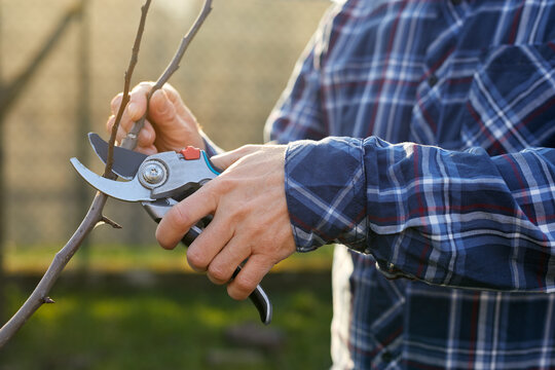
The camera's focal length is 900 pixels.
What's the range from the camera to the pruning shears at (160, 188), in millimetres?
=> 754mm
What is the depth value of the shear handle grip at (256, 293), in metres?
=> 0.752m
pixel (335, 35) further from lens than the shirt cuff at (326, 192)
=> yes
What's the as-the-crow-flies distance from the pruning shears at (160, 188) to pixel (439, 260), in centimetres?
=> 23.7cm
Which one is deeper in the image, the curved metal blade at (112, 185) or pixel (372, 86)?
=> pixel (372, 86)
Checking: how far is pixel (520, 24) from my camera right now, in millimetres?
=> 846mm
